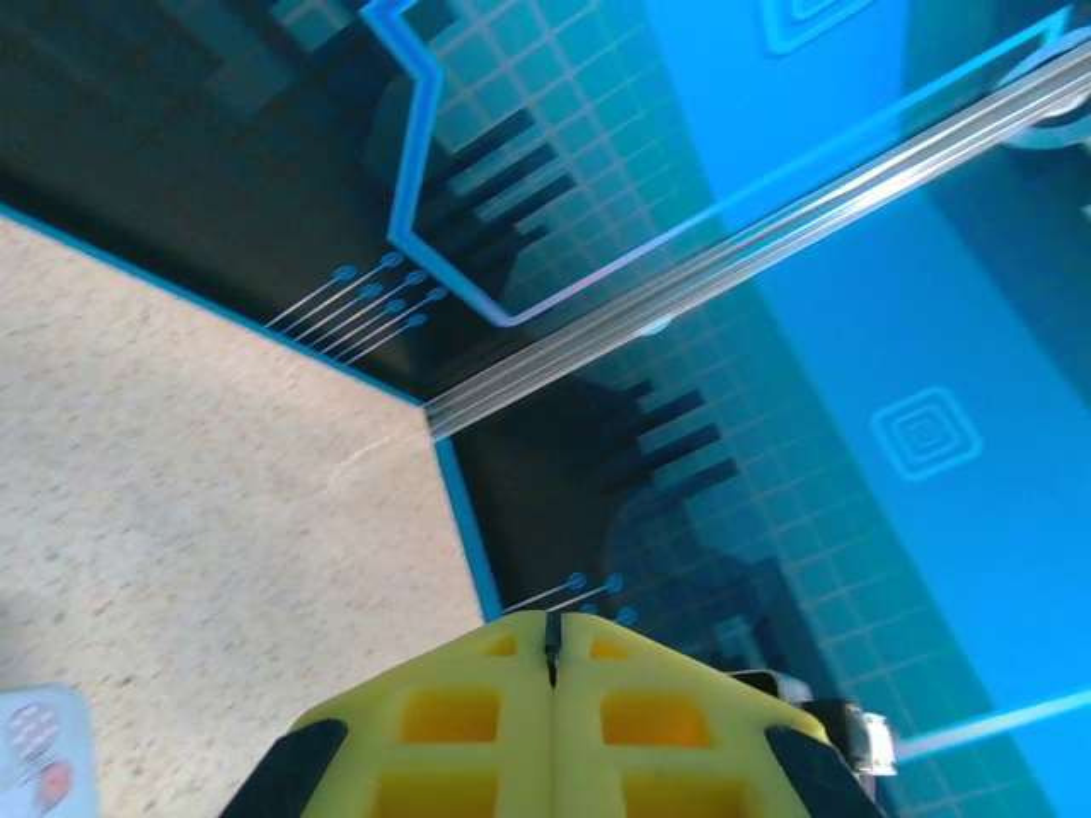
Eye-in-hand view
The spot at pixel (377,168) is 178 mm above the tabletop.
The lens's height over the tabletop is 334 mm.
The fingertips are 297 mm off the tabletop.
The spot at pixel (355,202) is 144 mm above the tabletop.
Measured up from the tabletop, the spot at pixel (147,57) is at 132 mm.
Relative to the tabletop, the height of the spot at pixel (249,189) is 98 mm.
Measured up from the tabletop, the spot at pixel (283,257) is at 63 mm.
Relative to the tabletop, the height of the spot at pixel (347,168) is 162 mm.
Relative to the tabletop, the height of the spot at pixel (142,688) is 0 mm.
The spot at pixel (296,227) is 94 mm above the tabletop.
